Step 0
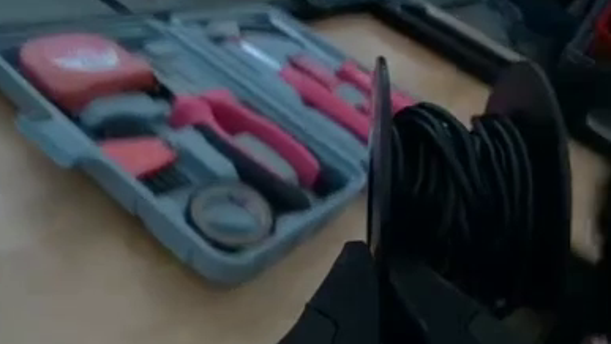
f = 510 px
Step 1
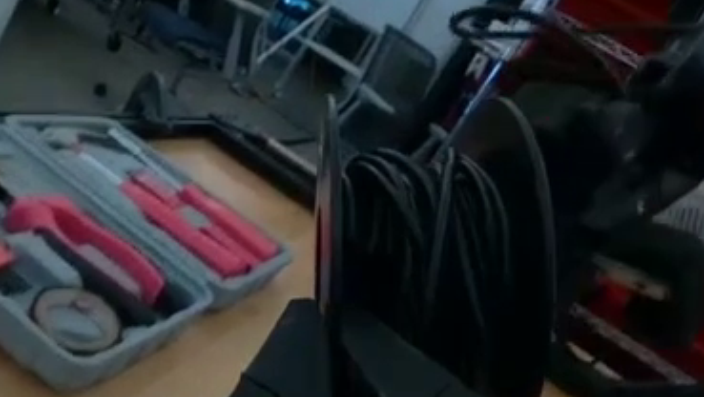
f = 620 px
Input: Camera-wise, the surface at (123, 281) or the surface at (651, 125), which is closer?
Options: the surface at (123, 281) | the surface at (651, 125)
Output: the surface at (123, 281)
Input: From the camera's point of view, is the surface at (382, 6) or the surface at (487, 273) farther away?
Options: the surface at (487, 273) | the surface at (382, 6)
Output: the surface at (382, 6)
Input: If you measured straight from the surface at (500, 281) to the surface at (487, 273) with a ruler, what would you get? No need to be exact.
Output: 3 millimetres
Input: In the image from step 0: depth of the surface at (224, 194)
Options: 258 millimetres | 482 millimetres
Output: 258 millimetres
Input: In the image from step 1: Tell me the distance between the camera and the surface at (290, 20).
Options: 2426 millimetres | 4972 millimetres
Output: 4972 millimetres
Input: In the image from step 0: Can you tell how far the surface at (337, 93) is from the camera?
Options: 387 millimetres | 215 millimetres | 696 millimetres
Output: 387 millimetres
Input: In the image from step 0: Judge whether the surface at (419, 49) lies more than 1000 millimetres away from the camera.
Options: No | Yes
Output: No
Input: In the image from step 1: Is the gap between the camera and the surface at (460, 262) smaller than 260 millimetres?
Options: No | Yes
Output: Yes
